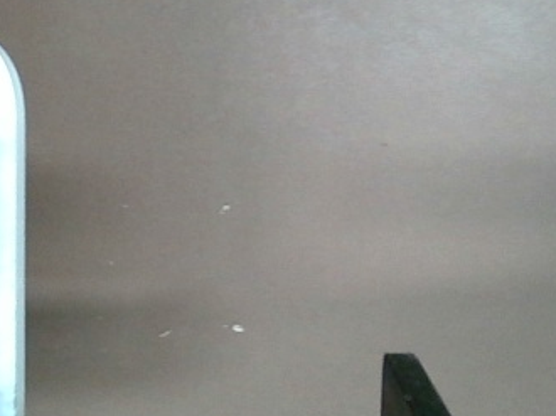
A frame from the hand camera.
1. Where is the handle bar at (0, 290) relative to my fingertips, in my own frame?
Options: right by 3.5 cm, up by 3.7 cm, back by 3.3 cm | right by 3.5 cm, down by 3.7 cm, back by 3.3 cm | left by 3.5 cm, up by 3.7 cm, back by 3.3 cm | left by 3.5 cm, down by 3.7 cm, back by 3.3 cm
left by 3.5 cm, up by 3.7 cm, back by 3.3 cm
